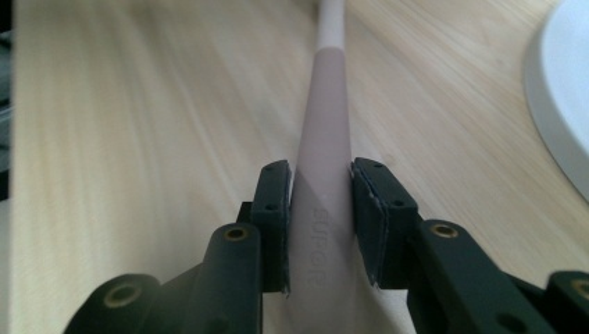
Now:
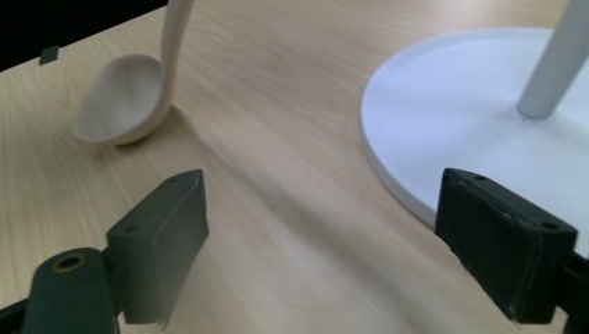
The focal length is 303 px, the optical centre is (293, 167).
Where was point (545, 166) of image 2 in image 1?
out of view
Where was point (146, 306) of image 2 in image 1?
on the gripper
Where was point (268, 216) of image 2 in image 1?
hidden
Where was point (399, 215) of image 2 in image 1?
[581, 218]
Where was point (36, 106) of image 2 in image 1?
out of view
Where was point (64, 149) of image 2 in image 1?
[112, 19]
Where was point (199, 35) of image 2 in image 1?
out of view
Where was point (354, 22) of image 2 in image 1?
out of view
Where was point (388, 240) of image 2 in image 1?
[563, 251]
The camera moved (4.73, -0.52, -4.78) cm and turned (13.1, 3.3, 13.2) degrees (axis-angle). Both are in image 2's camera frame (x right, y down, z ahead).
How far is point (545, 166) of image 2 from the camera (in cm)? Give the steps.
In image 1: out of view, so can't triangulate
Estimated depth ~ 15.3 cm
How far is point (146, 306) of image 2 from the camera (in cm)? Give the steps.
In image 1: it moves with the camera, so can't triangulate
Estimated depth ~ 6.6 cm
